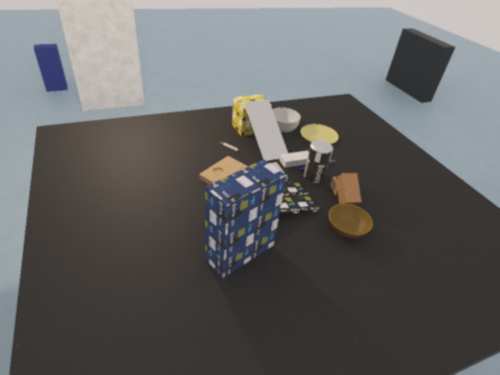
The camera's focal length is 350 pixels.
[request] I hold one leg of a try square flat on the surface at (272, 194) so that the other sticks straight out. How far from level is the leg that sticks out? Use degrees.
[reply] roughly 0 degrees
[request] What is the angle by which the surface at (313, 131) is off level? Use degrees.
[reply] roughly 2 degrees
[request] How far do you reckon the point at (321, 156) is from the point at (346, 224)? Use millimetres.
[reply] roughly 208 millimeters
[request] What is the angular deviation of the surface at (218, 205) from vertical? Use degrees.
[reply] roughly 1 degree
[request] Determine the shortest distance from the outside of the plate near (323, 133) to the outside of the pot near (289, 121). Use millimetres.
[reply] roughly 20 millimeters
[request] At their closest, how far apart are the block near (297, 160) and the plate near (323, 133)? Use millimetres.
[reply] roughly 87 millimeters
